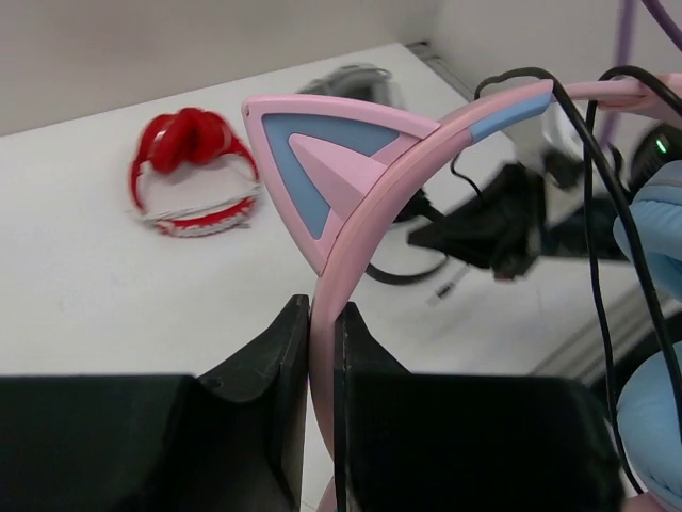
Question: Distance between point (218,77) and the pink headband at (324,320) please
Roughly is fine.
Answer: 0.75 m

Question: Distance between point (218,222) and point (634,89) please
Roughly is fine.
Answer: 0.51 m

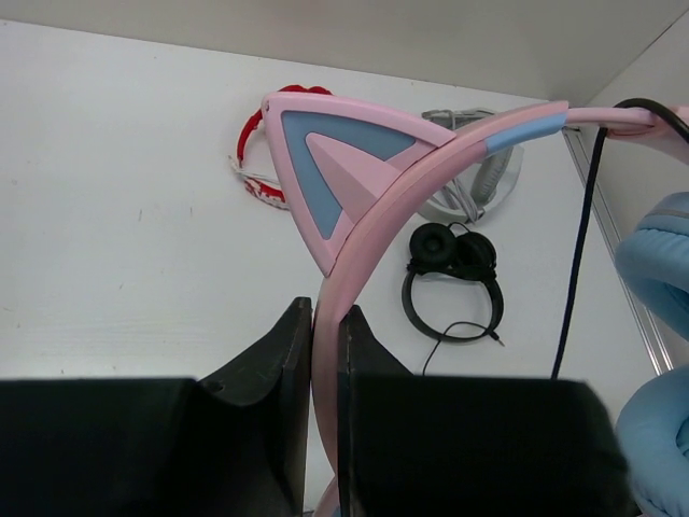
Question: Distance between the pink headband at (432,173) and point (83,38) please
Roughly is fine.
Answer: 0.75 m

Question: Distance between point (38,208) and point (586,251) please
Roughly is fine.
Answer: 0.85 m

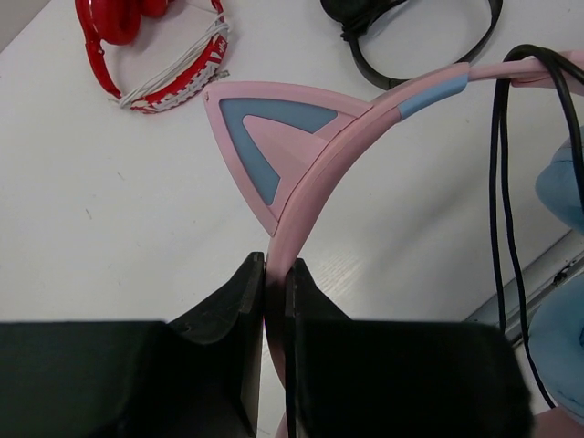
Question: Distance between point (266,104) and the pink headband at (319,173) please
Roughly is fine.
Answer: 0.03 m

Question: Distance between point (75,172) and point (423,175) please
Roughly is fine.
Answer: 0.43 m

